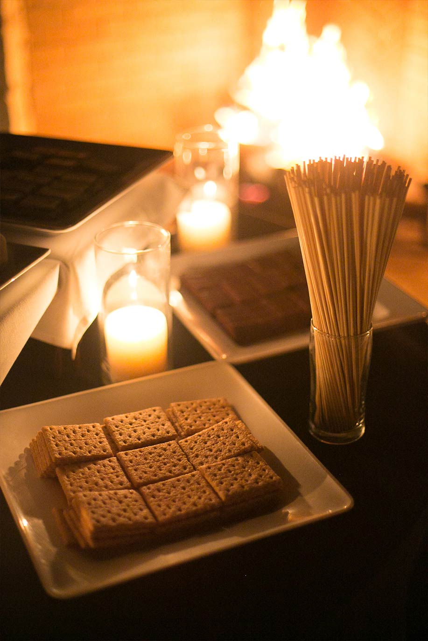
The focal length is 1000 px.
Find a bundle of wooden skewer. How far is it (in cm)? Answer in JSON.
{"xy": [344, 267], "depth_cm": 96.9}
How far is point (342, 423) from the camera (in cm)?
106.9
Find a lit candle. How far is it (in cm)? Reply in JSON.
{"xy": [136, 342], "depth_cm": 115.9}
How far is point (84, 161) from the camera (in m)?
1.31
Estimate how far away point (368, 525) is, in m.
0.98
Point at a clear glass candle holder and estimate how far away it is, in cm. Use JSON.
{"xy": [134, 300], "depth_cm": 120.5}
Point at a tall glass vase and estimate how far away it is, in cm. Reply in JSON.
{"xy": [339, 385], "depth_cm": 104.4}
